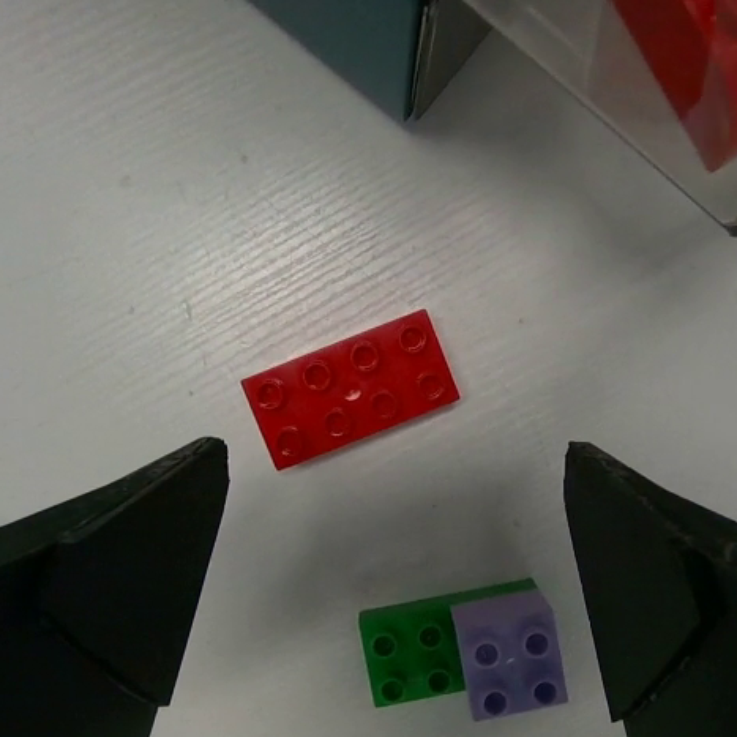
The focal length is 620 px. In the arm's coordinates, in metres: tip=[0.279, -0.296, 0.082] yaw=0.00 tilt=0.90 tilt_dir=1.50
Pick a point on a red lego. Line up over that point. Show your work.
Red lego: at (382, 377)
Going straight down, the gripper lands at: (384, 433)
Error right in the picture ≈ -0.001 m
Error up in the picture ≈ 0.020 m
Picture right, in the arm's axes = (cos(yaw), sin(yaw)) = (cos(0.00), sin(0.00)) = (1.000, 0.000)
Picture up, in the arm's axes = (-sin(yaw), cos(yaw)) = (0.000, 1.000)
Move = error right × picture right + error up × picture up = -0.001 × (1.000, 0.000) + 0.020 × (0.000, 1.000) = (-0.001, 0.020) m
Target = tip + move = (0.279, -0.296) + (-0.001, 0.020) = (0.278, -0.276) m
Length of the move = √((-0.001)² + 0.020²) = 0.02002 m
Lined up to begin with (within 0.02 m)? 0.02002 ≥ 0.02, so no
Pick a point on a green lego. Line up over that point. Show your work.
Green lego: at (411, 643)
Going straight down, the gripper lands at: (384, 433)
Error right in the picture ≈ 0.009 m
Error up in the picture ≈ -0.071 m
Picture right, in the arm's axes = (cos(yaw), sin(yaw)) = (cos(0.00), sin(0.00)) = (1.000, 0.000)
Picture up, in the arm's axes = (-sin(yaw), cos(yaw)) = (0.000, 1.000)
Move = error right × picture right + error up × picture up = 0.009 × (1.000, 0.000) + (-0.071) × (0.000, 1.000) = (0.009, -0.071) m
Target = tip + move = (0.279, -0.296) + (0.009, -0.071) = (0.288, -0.367) m
Length of the move = √(0.009² + (-0.071)²) = 0.072 m
Lined up to begin with (within 0.02 m)? 0.072 ≥ 0.02, so no
